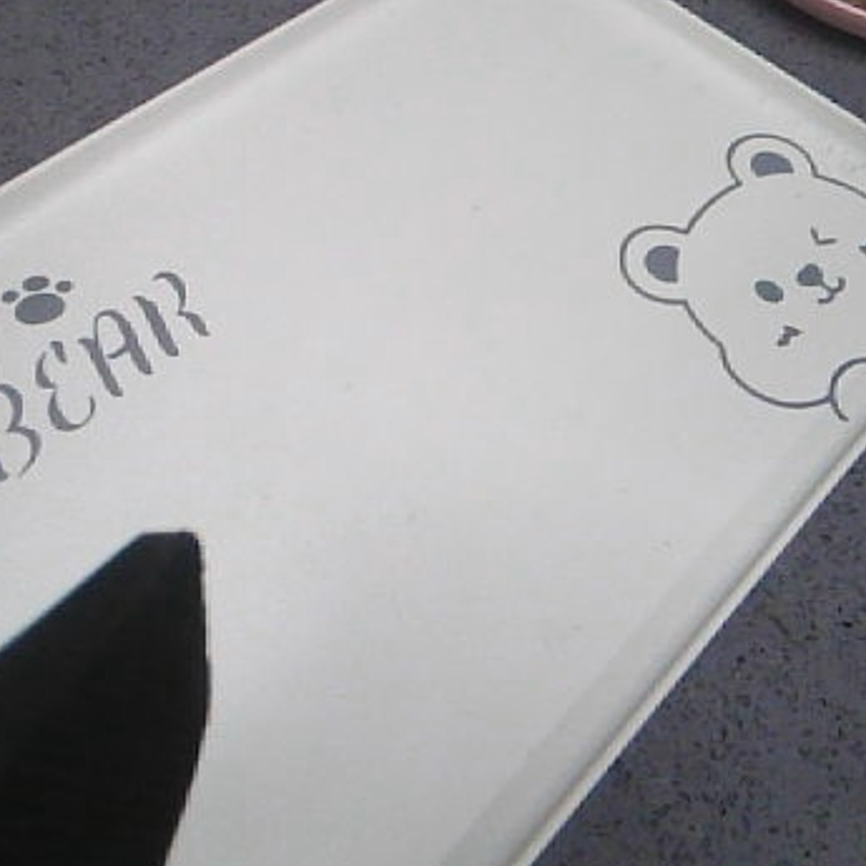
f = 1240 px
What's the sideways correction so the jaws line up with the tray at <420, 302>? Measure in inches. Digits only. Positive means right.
-1.4

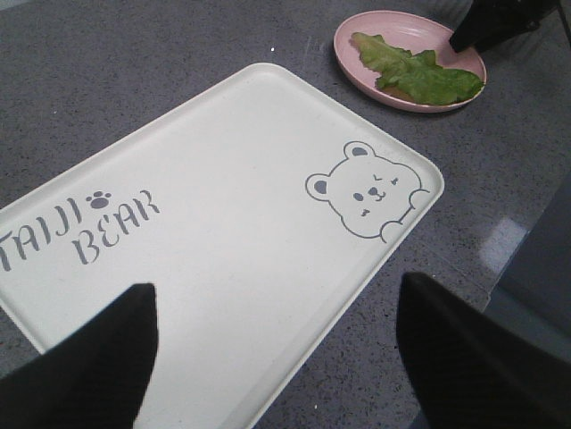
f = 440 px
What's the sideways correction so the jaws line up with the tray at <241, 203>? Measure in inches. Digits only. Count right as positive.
-1.1

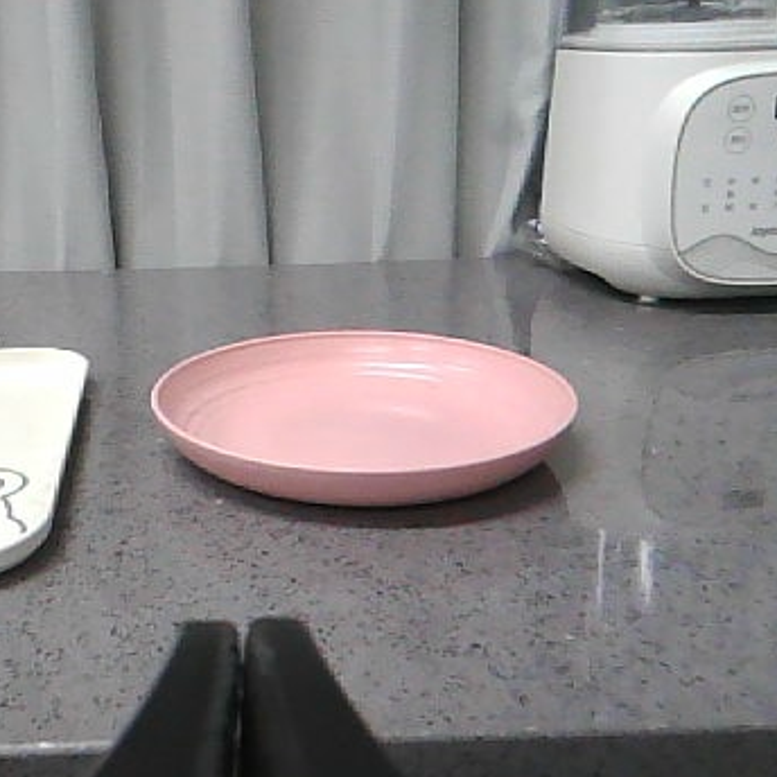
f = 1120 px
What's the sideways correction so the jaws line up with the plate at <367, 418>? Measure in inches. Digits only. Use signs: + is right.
2.6

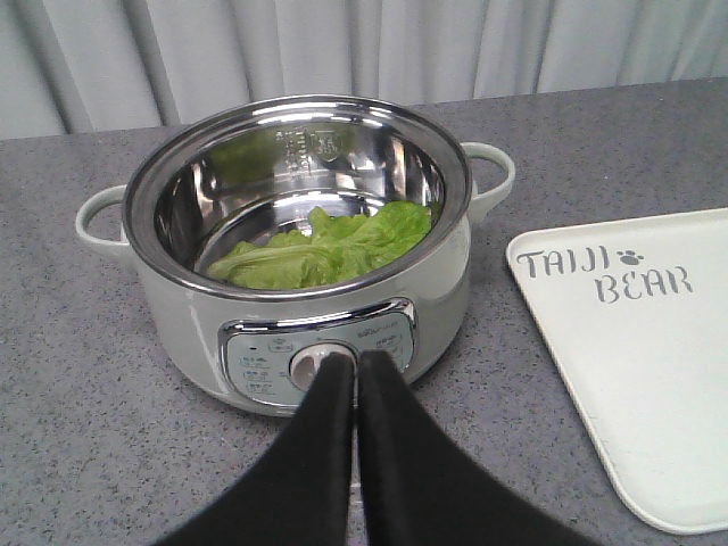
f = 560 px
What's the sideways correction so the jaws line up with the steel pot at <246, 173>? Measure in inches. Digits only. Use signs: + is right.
-3.3

